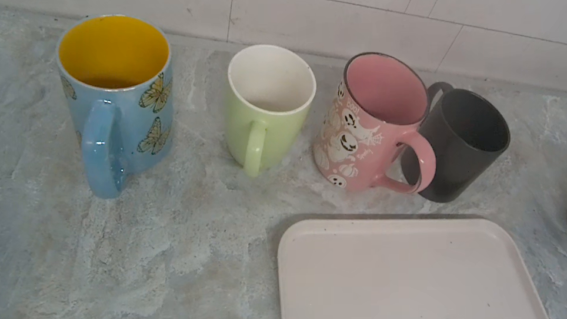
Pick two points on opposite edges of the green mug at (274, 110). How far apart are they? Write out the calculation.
Physical size ≈ 7.4 cm
Edge pixels: (226, 110), (308, 111)
Size in pixels = √((308 - 226)² + (111 - 110)²) = 82 px
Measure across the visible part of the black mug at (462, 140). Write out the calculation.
Physical size ≈ 12.0 cm
Edge pixels: (448, 202), (474, 93)
Size in pixels = √((474 - 448)² + (202 - 93)²) = 112 px
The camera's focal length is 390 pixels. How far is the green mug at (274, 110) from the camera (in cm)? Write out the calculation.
Depth = focal length · physical size / size in pixels = 390 · 7.4 / 82 = 35.2 cm
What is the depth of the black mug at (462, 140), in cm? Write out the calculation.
Depth = focal length · physical size / size in pixels = 390 · 12.0 / 112 = 41.8 cm
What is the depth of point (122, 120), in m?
0.316
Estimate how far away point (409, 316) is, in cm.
36.8
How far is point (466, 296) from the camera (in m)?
0.396
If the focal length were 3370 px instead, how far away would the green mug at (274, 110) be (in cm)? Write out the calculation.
Depth = focal length · physical size / size in pixels = 3370 · 7.4 / 82 = 304.1 cm
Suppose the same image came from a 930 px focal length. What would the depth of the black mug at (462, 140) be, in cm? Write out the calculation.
Depth = focal length · physical size / size in pixels = 930 · 12.0 / 112 = 99.6 cm
